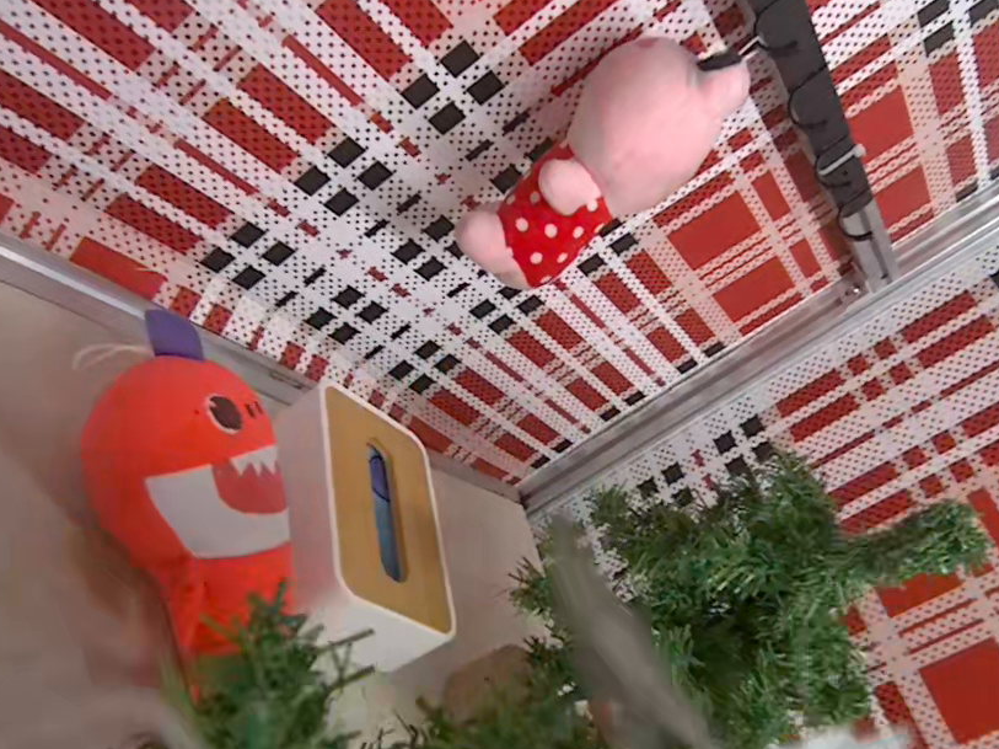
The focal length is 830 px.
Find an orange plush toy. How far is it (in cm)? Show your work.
Position in the image: (183, 482)
Edge pixels: (109, 533), (272, 429)
Apparent size = √((272 - 109)² + (533 - 429)²) = 193 px
Real size ≈ 9.9 cm
Depth = focal length · real size / apparent size = 830 · 9.9 / 193 = 42.6 cm
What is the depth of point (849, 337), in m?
0.882
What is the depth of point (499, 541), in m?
0.880
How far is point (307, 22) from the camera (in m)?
0.496
